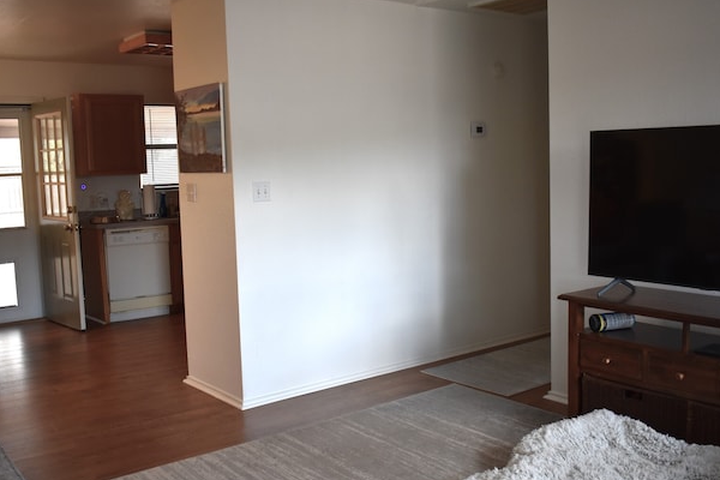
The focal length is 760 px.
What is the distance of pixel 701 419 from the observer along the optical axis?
10.4ft

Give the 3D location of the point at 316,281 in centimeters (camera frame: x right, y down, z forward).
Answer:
(-26, 25, 458)

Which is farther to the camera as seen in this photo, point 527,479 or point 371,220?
point 371,220

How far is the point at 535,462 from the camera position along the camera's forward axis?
10.3ft

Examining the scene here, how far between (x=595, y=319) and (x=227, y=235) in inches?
79.9

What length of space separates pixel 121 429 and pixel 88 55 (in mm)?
3898

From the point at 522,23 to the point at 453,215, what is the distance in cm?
152

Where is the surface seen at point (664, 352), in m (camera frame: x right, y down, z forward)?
(1.30, 0.48, 3.27)

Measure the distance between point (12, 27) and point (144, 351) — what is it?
8.09ft

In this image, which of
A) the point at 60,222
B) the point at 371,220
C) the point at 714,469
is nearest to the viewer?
the point at 714,469

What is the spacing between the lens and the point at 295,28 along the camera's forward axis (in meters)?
4.36

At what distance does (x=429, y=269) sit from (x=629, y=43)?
1.99 metres

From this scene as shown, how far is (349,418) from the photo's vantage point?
4.04 meters

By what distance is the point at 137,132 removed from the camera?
284 inches

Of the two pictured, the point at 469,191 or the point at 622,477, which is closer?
the point at 622,477

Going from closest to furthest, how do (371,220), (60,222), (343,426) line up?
1. (343,426)
2. (371,220)
3. (60,222)

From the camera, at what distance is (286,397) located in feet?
14.7

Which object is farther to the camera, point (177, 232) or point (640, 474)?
point (177, 232)

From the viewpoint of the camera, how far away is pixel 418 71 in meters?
4.94

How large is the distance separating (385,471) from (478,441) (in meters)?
0.55

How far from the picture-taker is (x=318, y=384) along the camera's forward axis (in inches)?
182

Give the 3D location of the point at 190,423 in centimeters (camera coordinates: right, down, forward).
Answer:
(-91, 98, 410)

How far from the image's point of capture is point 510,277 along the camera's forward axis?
220 inches
